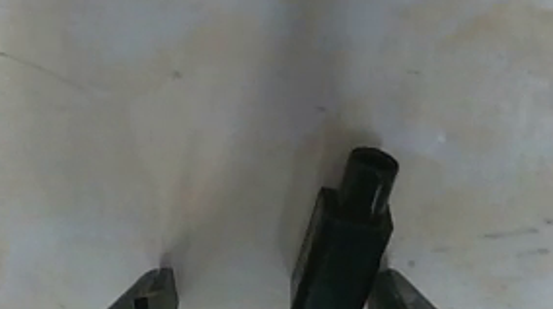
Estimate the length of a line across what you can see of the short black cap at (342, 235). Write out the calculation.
Physical size ≈ 1.5 cm
Endpoints: (307, 224), (384, 249)
Size in the image = √((384 − 307)² + (249 − 224)²) = 81 px
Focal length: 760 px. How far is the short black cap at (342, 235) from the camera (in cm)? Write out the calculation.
Distance from the camera = focal length × physical size ÷ size in the image = 760 × 1.5 ÷ 81 = 14.1 cm
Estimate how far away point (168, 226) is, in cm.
14.5
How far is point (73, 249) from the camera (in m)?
0.15
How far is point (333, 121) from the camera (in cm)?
13.4
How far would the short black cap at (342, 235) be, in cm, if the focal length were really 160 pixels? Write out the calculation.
Distance from the camera = focal length × physical size ÷ size in the image = 160 × 1.5 ÷ 81 = 3.0 cm
